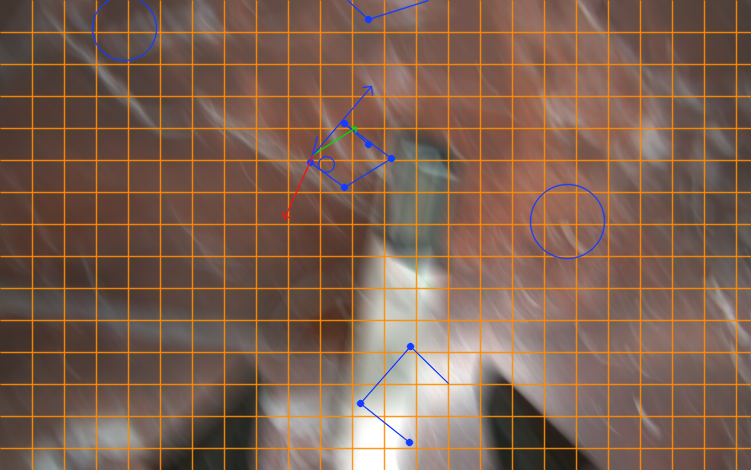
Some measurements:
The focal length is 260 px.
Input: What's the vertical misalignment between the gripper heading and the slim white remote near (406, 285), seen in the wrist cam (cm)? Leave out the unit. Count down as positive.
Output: -1.4
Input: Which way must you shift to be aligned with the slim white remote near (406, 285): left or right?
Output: right
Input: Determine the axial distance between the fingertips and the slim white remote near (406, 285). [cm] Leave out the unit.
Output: 3.6
